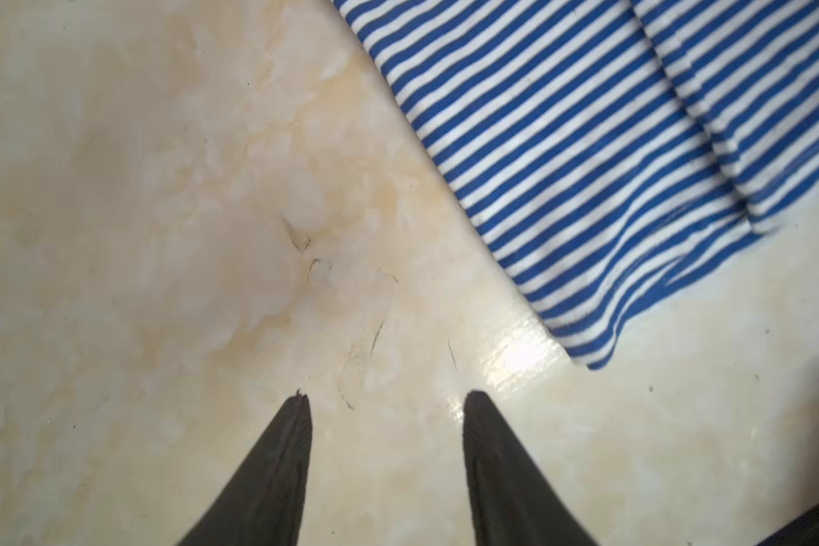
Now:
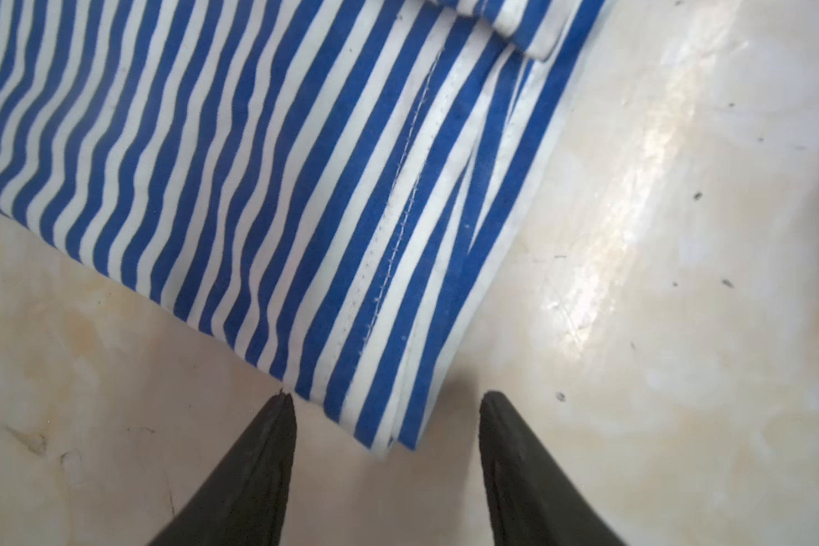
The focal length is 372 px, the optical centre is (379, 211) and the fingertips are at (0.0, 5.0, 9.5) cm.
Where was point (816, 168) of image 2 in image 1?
out of view
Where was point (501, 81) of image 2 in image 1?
[724, 226]
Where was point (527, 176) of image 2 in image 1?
[704, 274]
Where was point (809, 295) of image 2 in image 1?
[787, 402]
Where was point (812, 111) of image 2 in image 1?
out of view
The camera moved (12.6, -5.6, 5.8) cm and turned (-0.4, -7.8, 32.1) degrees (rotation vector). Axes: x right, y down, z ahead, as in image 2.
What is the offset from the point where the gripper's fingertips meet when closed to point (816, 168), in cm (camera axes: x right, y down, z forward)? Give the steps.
In image 1: out of view, so can't triangulate
Depth ≈ 8.4 cm
Right of the camera = (x − centre x) × depth / focal length = (816 − 379) × 8.4 / 372 = 9.9 cm
Down from the camera = (y − centre y) × depth / focal length = (168 − 211) × 8.4 / 372 = -1.0 cm
Offset = (right, down, depth) − fingertips = (9.9, -1.0, 8.4) − (0.0, 5.0, 9.5) = (9.9, -6.0, -1.1) cm
Is that point where the fingertips would close? no
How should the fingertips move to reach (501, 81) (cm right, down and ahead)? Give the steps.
In image 1: (724, 226)
Lens distortion: small
Without the rotation = (724, 226) rotated by (0.4, 7.8, -32.1) degrees = (775, -3)
Parallax in x = 775 − 501 = 274 px
Pixels from centre = 775 − 379 = 396 px
Depth = (focal length × move right − pixels from centre × move ahead) / parallax = (372 × 12.6 − 396 × 5.8) / 274 = (4687.2 − 2296.8) / 274 = 2390.4 / 274 = 8.7 cm
Right of the camera ≈ 2.9 cm
Down from the camera ≈ -2.8 cm
Offset = (right, down, depth) − fingertips = (2.9, -2.8, 8.7) − (0.0, 5.0, 9.5) = (2.9, -7.8, -0.8) cm
Is that point where the fingertips would close? no
